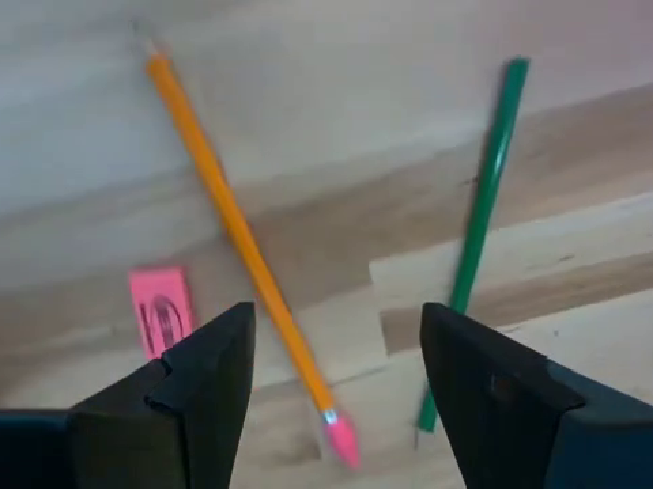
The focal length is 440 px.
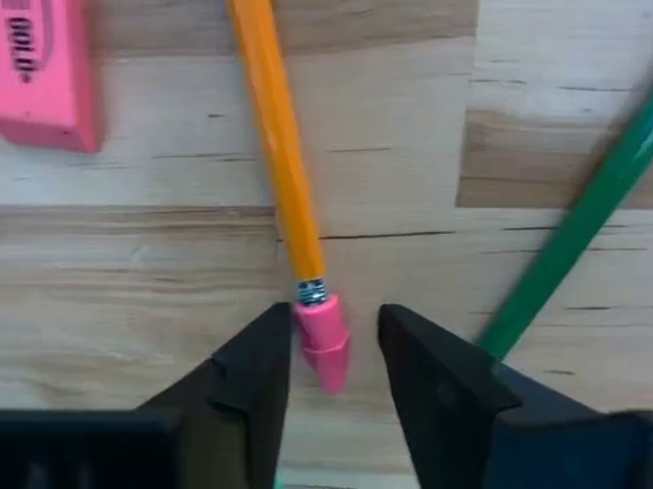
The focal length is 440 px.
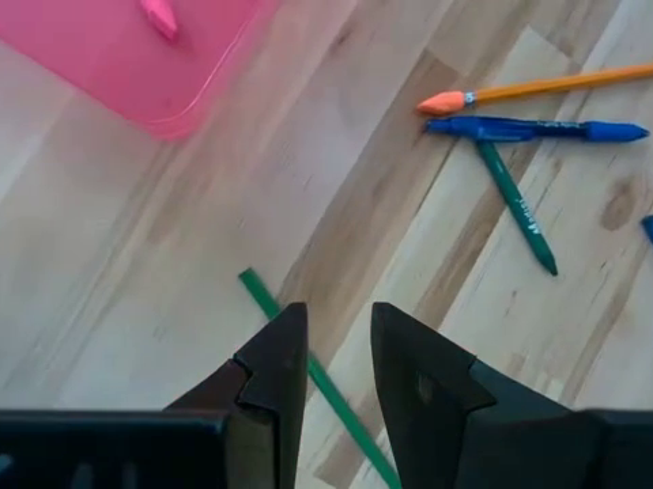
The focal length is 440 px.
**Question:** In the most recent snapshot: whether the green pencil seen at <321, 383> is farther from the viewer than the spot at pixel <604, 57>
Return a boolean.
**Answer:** false

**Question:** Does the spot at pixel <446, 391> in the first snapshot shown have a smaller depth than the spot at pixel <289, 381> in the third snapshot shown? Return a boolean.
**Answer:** false

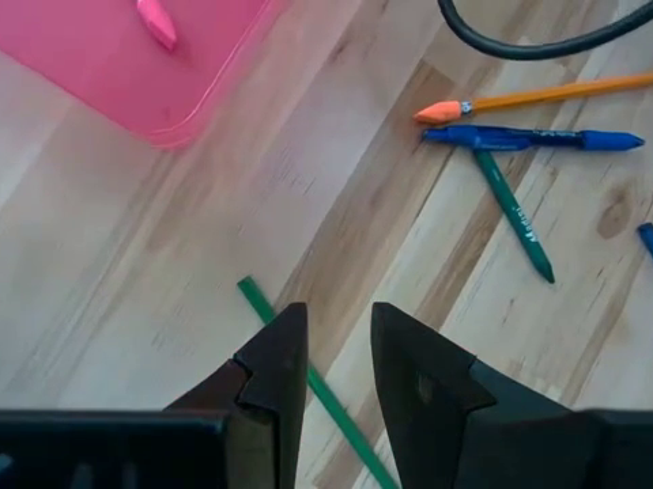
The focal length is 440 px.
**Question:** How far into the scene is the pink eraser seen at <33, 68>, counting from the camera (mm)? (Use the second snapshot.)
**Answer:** 83

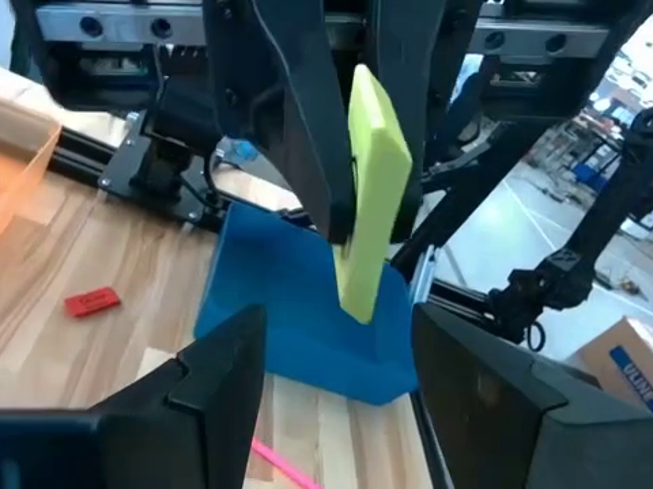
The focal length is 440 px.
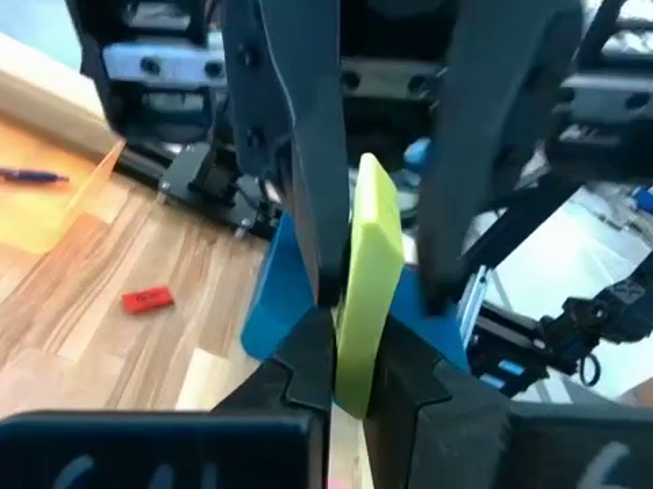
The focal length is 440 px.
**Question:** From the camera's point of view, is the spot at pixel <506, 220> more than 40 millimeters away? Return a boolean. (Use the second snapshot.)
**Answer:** true

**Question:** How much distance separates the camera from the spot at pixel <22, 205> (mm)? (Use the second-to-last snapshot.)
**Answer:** 449

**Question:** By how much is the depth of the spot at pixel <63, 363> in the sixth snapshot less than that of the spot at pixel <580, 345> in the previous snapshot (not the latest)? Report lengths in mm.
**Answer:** 2684

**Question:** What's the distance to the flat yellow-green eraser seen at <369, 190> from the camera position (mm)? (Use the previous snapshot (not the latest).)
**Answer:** 89

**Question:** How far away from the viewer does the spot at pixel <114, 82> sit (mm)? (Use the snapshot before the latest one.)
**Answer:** 143

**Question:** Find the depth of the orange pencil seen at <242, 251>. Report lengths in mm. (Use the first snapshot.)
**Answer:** 180

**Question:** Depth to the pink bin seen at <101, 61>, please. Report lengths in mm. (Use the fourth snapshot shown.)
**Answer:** 210

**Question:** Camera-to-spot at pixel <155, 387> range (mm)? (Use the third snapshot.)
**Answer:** 213

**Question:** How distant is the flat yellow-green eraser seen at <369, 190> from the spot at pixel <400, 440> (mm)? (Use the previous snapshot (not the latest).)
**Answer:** 457

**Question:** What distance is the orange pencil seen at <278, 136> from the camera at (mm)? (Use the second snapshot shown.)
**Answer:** 82

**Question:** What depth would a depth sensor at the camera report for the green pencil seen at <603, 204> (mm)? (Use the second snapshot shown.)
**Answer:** 85

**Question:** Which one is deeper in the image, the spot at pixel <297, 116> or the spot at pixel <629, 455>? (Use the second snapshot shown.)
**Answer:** spot at pixel <297, 116>

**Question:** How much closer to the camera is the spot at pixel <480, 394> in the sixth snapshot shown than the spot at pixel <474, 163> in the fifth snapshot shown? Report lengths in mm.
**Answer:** 484

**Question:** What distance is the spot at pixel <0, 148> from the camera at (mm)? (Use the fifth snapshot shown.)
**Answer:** 486

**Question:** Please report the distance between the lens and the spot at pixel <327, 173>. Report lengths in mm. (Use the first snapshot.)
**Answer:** 178

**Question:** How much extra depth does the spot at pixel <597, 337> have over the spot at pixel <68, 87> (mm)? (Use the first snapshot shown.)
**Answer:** 43

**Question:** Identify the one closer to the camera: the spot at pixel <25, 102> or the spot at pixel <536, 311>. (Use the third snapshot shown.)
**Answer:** spot at pixel <25, 102>

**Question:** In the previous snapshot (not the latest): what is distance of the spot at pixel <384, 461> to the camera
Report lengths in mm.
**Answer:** 449

